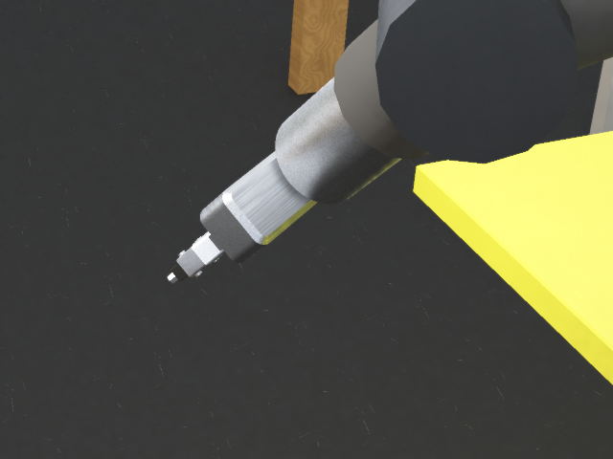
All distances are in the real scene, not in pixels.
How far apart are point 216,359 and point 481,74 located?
1438 mm

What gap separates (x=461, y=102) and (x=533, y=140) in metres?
0.038

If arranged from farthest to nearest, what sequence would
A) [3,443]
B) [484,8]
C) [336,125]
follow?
[3,443], [336,125], [484,8]

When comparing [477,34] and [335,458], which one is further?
[335,458]

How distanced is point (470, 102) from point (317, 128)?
0.118m

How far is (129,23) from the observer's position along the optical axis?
3008mm

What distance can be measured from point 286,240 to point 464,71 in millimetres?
1690

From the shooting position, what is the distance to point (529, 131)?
2.129ft

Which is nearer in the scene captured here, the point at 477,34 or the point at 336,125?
the point at 477,34

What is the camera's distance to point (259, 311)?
7.041 feet

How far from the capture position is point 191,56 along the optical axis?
2.889 metres

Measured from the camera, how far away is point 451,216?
1261 millimetres

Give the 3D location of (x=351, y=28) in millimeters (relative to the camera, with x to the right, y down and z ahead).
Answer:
(96, -424, 3067)

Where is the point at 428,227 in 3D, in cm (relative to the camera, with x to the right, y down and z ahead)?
(20.0, -0.4, 238.8)

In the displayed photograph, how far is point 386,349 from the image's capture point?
208.6 centimetres

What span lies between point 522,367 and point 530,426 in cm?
13.4

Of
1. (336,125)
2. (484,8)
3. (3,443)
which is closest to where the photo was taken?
(484,8)

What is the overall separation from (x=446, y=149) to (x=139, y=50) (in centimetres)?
230.0

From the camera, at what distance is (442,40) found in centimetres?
62.9

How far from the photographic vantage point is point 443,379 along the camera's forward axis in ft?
6.676

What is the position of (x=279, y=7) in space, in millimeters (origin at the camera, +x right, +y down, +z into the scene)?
(-59, -480, 3137)

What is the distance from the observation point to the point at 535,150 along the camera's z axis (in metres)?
1.341
